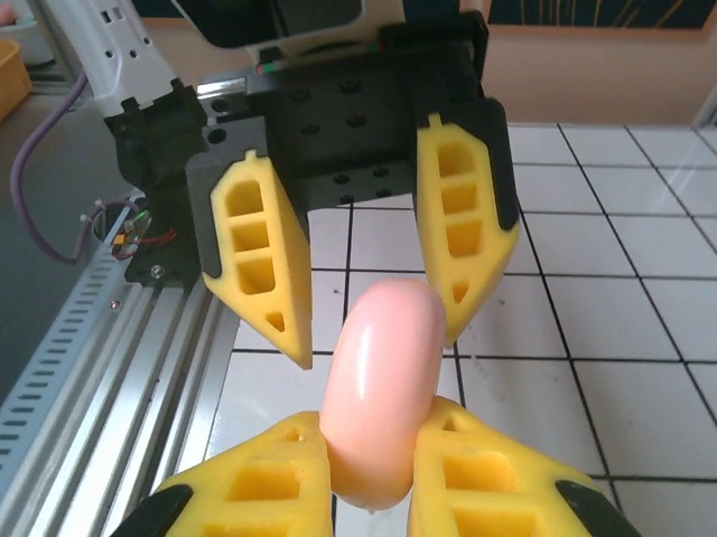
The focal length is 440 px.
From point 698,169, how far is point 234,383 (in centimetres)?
63.9

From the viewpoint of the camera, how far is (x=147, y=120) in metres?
0.391

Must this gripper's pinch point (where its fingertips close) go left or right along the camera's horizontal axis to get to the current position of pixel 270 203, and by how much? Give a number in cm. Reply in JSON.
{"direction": "left", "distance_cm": 2.8}

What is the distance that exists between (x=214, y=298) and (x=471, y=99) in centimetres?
36.2

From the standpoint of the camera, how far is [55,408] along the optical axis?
0.352 meters

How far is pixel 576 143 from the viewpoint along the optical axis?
62.1 cm

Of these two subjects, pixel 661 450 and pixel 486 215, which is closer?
pixel 486 215

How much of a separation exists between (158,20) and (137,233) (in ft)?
1.200

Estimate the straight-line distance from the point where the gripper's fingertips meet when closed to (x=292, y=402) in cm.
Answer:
28.1

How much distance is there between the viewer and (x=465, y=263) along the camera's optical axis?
125mm

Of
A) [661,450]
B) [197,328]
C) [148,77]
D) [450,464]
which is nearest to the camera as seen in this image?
[450,464]

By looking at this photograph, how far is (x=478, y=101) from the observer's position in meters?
0.128

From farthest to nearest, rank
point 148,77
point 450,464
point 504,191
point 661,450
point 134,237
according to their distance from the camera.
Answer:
point 134,237
point 148,77
point 661,450
point 504,191
point 450,464

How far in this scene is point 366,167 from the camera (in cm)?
16.9

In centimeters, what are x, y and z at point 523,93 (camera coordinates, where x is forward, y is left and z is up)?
(69.6, -26.2, 28.5)

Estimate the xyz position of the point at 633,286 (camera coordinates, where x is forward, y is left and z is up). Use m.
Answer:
(0.444, -0.279, -0.014)

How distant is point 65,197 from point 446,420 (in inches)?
23.76

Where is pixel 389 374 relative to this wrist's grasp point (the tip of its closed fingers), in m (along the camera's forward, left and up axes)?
(-0.013, -0.004, 0.016)

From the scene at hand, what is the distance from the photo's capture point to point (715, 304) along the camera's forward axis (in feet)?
1.408

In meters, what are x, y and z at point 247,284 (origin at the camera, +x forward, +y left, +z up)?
(0.132, 0.033, -0.003)

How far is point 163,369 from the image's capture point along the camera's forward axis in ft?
1.244

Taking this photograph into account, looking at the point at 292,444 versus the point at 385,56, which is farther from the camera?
the point at 385,56

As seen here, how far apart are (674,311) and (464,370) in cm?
22.4

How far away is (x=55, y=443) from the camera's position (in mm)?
334

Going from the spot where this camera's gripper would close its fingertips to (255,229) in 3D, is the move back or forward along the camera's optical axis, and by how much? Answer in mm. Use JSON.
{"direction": "forward", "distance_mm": 39}

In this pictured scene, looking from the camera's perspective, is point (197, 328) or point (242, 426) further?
point (197, 328)
